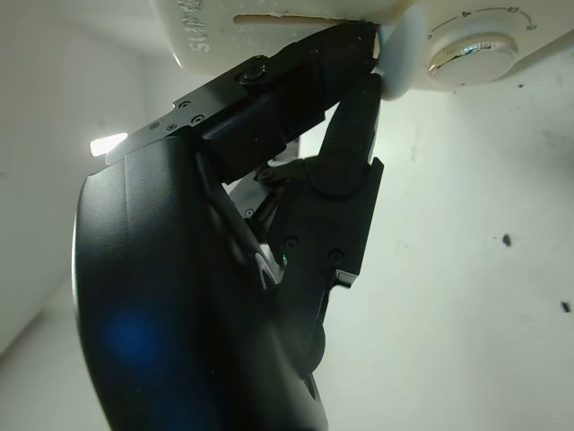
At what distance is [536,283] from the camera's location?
0.115 m

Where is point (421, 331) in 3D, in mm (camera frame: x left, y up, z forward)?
(-93, -81, 174)

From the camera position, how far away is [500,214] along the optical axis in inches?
5.07

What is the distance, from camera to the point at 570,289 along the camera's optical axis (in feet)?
0.334

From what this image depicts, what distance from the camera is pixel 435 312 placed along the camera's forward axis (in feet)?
0.540

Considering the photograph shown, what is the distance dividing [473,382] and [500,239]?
8.4cm

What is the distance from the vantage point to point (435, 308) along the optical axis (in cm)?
16.4

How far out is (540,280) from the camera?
0.373ft

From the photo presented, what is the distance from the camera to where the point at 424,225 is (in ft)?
0.549

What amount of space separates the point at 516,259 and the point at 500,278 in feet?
0.045

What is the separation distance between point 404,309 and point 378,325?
39 mm

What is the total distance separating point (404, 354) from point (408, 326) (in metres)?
0.023

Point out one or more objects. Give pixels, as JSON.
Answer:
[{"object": "round dial", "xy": [471, 58]}]

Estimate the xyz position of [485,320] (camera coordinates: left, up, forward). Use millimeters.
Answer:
(-108, -59, 139)

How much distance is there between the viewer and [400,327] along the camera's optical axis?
191 mm
